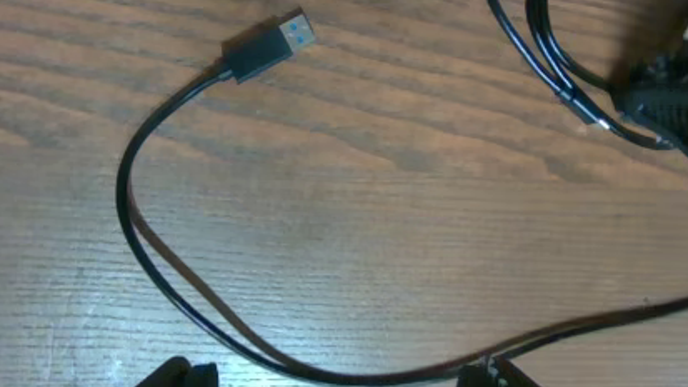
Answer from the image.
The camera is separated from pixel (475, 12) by 26.0 cm.
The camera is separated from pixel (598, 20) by 27.5 cm.
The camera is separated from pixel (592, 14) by 27.4 cm.
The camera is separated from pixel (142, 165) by 23.6 cm.
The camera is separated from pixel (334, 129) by 25.2 cm.
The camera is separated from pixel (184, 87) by 23.5 cm.
